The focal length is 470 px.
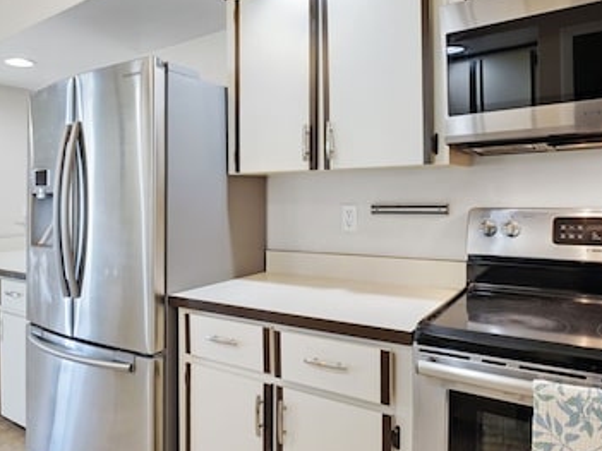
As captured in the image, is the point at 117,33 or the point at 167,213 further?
the point at 117,33

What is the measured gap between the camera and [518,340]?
1153 mm

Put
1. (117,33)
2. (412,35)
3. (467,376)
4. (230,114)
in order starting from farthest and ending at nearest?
(117,33) → (230,114) → (412,35) → (467,376)

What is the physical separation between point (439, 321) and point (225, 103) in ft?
4.25

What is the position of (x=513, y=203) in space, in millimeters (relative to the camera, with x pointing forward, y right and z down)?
(1778, 766, -86)

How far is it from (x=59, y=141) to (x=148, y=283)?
31.7 inches

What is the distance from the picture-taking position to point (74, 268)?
1.94 m

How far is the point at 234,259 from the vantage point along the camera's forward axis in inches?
85.2

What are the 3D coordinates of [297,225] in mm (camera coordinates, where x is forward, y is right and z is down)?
(2291, -25, -5)

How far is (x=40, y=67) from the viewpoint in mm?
3108

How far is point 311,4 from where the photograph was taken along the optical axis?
70.0 inches

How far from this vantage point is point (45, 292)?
208cm

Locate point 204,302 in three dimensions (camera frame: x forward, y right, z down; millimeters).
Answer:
(1705, -352, 275)

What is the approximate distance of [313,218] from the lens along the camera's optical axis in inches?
88.5

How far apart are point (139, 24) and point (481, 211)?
1.89m

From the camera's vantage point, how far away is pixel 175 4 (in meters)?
2.12

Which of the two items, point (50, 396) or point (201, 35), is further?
point (201, 35)

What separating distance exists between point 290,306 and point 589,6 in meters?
1.22

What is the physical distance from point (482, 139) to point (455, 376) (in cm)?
72

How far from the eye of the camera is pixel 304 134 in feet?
5.99

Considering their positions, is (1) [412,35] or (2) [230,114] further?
(2) [230,114]

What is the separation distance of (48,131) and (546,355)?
2.07 metres

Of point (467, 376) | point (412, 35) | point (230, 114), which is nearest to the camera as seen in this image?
point (467, 376)
